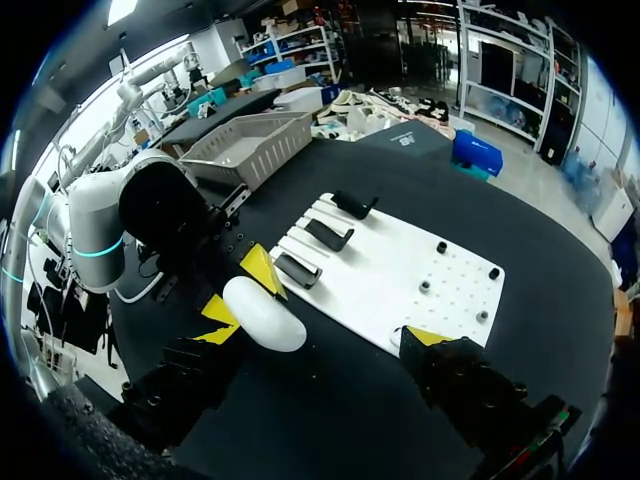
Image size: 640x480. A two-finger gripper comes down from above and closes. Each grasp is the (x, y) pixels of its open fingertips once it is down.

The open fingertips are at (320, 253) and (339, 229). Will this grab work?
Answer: Yes

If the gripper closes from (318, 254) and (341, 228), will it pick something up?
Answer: Yes

